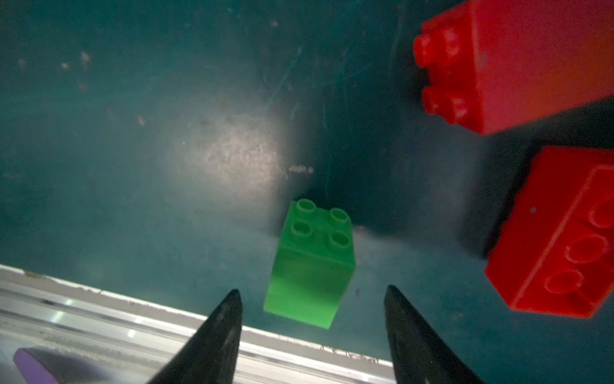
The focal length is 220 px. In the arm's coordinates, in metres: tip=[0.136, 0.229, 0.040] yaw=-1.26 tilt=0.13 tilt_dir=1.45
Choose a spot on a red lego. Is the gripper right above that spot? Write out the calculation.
Red lego: at (551, 263)
Spot straight below the gripper: (305, 299)
Offset right in the image ≈ 0.097 m
Offset up in the image ≈ 0.020 m
Image right, in the arm's axes = (cos(yaw), sin(yaw)) = (cos(-1.26), sin(-1.26)) = (0.306, -0.952)
Image up, in the arm's axes = (-sin(yaw), cos(yaw)) = (0.952, 0.306)
Move = offset right × image right + offset up × image up = 0.097 × (0.306, -0.952) + 0.020 × (0.952, 0.306) = (0.049, -0.086) m
Goal = tip + move = (0.136, 0.229) + (0.049, -0.086) = (0.185, 0.143) m
Distance to move = √(0.049² + (-0.086)²) = 0.099 m
Lined up (within 0.02 m)? 0.099 ≥ 0.02, so no
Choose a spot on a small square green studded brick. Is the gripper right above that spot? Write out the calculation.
Small square green studded brick: at (314, 266)
Spot straight below the gripper: (305, 299)
Offset right in the image ≈ 0.004 m
Offset up in the image ≈ 0.020 m
Image right, in the arm's axes = (cos(yaw), sin(yaw)) = (cos(-1.26), sin(-1.26)) = (0.306, -0.952)
Image up, in the arm's axes = (-sin(yaw), cos(yaw)) = (0.952, 0.306)
Move = offset right × image right + offset up × image up = 0.004 × (0.306, -0.952) + 0.020 × (0.952, 0.306) = (0.020, 0.002) m
Goal = tip + move = (0.136, 0.229) + (0.020, 0.002) = (0.156, 0.231) m
Distance to move = √(0.020² + 0.002²) = 0.02010 m
Lined up (within 0.02 m)? 0.02010 ≥ 0.02, so no
